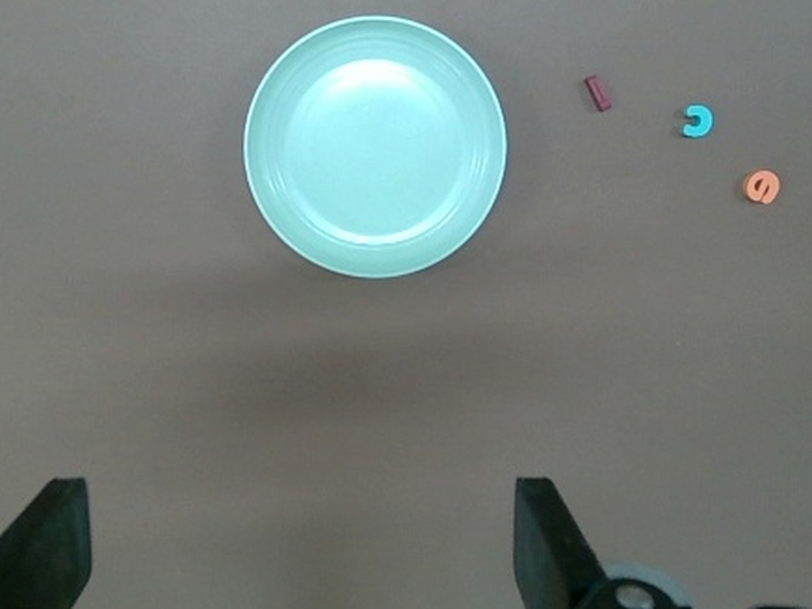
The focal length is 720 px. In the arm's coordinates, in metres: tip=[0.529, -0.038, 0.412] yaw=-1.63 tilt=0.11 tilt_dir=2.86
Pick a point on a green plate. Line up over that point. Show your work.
Green plate: pixel (374, 129)
Spot straight below the gripper: (348, 201)
Error right in the image ~ 0.021 m
Error up in the image ~ 0.055 m
Image right, in the arm's axes = (cos(yaw), sin(yaw)) = (cos(-1.63), sin(-1.63)) = (-0.059, -0.998)
Image up, in the arm's axes = (-sin(yaw), cos(yaw)) = (0.998, -0.059)
Move = error right * image right + error up * image up = 0.021 * (-0.059, -0.998) + 0.055 * (0.998, -0.059) = (0.054, -0.024) m
Target = tip + move = (0.529, -0.038) + (0.054, -0.024) = (0.583, -0.062) m
Distance to move = sqrt(0.054**2 + (-0.024)**2) = 0.059 m
Lined up before the move (within 0.02 m)? 0.059 >= 0.02, so no
